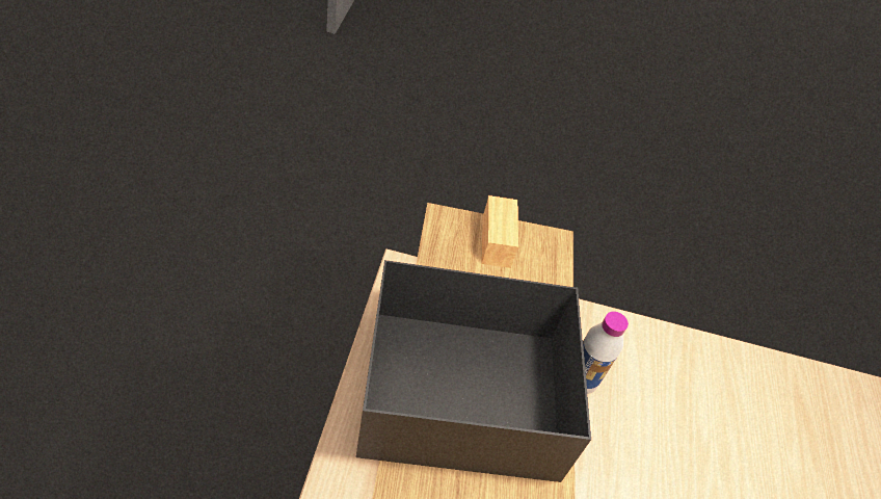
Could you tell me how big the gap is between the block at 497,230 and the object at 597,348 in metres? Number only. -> 0.185
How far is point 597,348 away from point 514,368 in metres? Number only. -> 0.133
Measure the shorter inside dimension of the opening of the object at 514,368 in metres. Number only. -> 0.212
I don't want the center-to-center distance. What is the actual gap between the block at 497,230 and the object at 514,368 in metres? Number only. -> 0.121
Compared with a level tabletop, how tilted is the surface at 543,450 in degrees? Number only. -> 90
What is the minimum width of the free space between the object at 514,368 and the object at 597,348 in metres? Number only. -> 0.015
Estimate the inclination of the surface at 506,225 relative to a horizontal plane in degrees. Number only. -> 0
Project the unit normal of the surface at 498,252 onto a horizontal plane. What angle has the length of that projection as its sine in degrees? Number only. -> 90
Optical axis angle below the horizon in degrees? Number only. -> 49
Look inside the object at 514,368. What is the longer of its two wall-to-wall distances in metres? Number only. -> 0.254
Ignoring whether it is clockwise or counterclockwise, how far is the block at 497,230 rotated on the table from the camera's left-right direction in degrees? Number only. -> 87
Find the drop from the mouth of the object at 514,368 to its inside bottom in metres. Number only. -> 0.119
